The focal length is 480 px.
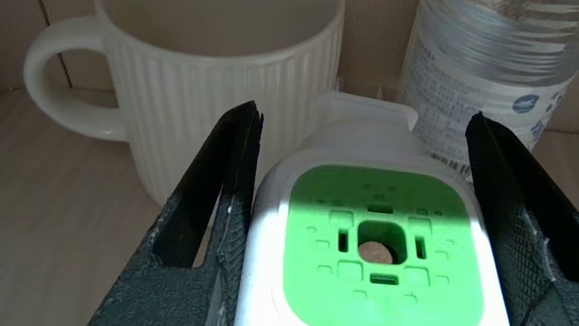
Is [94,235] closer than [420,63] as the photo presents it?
No

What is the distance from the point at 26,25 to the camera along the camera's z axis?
0.243 meters

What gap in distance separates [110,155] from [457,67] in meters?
0.184

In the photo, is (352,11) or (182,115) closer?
(182,115)

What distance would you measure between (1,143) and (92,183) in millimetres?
61

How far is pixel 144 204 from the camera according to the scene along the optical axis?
24.5 cm

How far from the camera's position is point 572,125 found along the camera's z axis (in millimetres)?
269

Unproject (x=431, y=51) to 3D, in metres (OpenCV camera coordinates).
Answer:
(0.057, -0.045, 0.189)

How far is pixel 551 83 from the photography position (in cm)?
17.6

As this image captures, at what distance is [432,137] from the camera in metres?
0.209

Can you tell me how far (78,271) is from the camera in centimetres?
22.3

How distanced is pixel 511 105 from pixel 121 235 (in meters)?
0.183

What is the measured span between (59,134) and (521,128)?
0.239 metres

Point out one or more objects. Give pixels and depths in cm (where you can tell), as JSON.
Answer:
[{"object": "water bottle", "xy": [515, 7]}, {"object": "mug", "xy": [218, 69], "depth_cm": 16.5}]

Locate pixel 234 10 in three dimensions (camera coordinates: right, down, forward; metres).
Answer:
(-0.025, -0.071, 0.223)

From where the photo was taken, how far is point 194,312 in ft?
0.233

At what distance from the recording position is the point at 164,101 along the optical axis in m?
0.179

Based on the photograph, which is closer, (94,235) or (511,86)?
(511,86)
